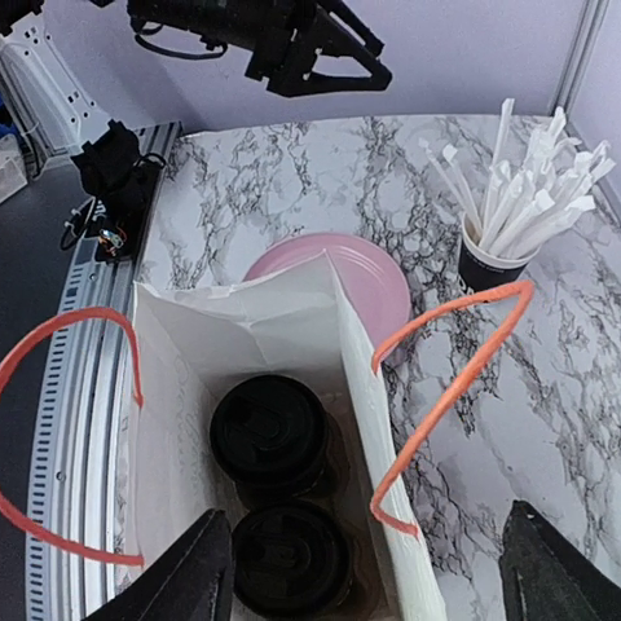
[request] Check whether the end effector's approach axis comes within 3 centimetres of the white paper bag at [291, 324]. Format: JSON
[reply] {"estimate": false}
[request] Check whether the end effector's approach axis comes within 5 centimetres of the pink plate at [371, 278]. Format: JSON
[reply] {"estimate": false}
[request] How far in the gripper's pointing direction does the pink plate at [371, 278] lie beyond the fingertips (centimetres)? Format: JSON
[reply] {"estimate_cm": 43.4}
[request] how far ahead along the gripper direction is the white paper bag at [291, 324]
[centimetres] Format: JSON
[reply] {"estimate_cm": 17.8}
